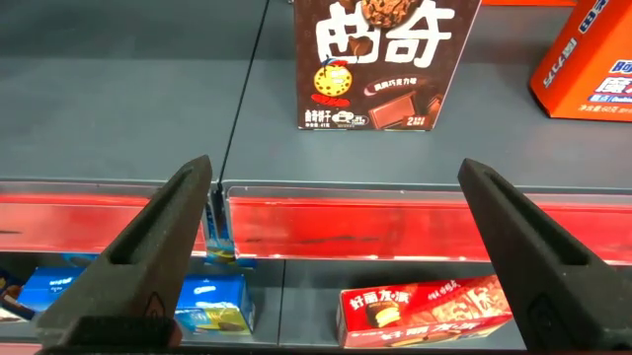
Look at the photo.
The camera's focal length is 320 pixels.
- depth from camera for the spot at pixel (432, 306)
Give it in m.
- 0.418 metres
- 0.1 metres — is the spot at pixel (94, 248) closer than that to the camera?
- Nope
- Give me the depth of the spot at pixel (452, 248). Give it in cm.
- 19.6 centimetres
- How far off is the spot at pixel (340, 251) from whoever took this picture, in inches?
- 7.9 inches
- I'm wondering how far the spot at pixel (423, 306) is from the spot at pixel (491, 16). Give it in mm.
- 342 millimetres
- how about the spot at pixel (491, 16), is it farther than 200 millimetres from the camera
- Yep
